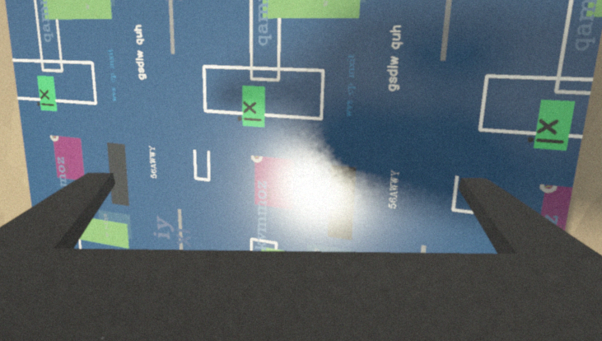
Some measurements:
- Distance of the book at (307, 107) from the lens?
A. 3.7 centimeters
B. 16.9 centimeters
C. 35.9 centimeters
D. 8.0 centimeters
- B
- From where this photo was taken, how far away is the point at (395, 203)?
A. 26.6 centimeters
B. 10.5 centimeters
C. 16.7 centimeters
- C
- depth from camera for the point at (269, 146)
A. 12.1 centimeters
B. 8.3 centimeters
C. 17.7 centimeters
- C
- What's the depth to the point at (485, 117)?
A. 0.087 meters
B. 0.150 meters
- B
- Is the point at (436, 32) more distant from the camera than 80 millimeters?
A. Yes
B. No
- A
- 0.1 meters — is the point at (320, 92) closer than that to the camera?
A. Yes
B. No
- B
